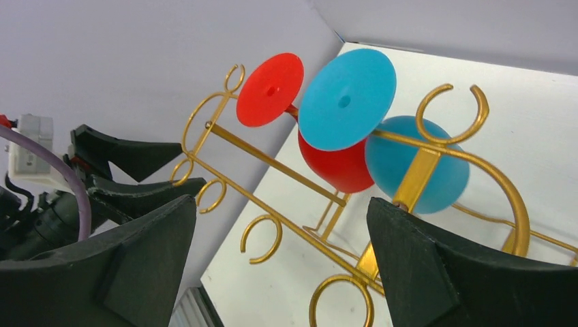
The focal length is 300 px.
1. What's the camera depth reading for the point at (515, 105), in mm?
~430 millimeters
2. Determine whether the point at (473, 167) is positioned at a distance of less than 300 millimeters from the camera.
No
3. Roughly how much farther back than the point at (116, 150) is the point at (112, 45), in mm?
~109 millimeters
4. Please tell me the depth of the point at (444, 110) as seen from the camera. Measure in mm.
~497 millimeters
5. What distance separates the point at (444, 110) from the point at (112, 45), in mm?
~558 millimeters
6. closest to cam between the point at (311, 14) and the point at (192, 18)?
The point at (192, 18)
